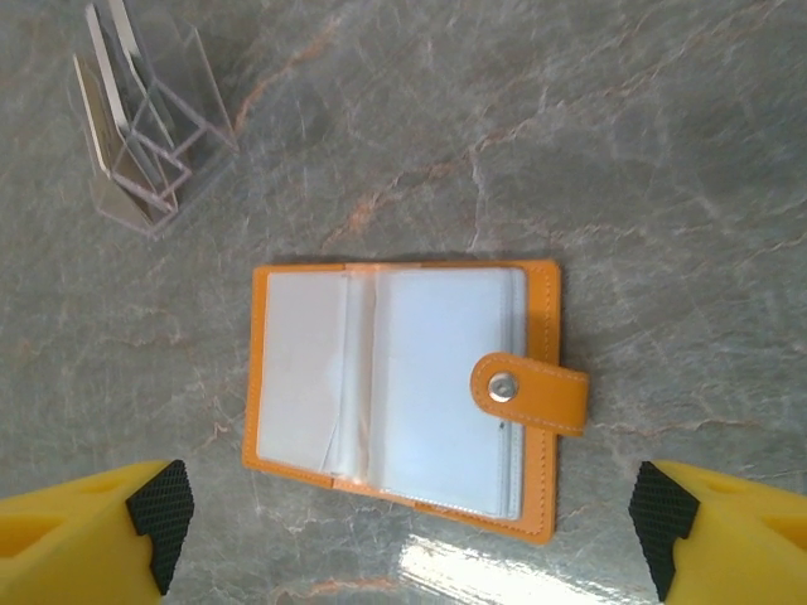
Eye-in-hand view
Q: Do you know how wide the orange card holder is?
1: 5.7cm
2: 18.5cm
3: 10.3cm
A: 3: 10.3cm
